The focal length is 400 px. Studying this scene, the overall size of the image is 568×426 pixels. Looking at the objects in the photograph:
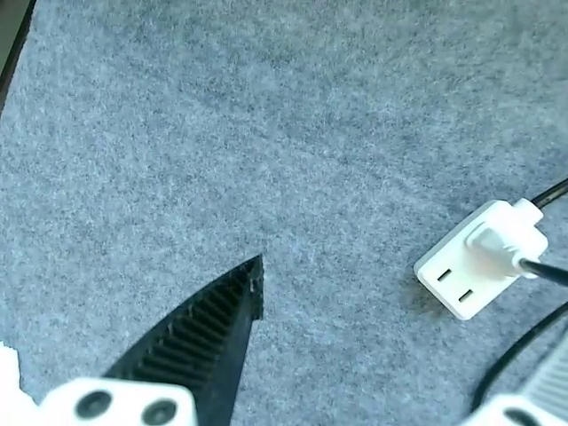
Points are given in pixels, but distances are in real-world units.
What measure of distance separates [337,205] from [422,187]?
4.1cm

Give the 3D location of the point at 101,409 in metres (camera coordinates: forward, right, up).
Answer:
(0.071, -0.032, -0.035)

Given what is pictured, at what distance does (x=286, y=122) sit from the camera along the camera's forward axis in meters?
0.208

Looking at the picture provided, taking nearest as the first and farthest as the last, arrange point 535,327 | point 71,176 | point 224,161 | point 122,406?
point 122,406 → point 535,327 → point 224,161 → point 71,176

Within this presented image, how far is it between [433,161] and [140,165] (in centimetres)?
15.8

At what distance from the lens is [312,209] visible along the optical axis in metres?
0.204

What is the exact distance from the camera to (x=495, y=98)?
18.3 cm

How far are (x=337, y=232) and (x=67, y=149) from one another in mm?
170

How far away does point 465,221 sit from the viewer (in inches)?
7.07

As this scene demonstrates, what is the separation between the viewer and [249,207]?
0.213 meters

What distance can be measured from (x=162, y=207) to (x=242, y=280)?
0.121 metres

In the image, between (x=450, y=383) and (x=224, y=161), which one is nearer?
(x=450, y=383)

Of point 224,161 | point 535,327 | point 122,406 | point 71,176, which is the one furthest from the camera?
point 71,176

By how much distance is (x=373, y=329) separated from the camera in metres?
0.197

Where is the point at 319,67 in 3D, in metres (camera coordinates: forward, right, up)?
(0.204, 0.018, 0.074)

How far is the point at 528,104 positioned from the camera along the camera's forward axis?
0.589 feet

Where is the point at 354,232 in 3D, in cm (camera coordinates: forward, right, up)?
(19.9, 3.5, -0.9)

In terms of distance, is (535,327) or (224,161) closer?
(535,327)

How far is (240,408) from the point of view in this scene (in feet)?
0.698

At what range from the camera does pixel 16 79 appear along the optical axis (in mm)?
253

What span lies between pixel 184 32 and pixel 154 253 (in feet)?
0.408

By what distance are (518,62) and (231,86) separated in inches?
5.45

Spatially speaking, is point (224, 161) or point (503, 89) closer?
point (503, 89)
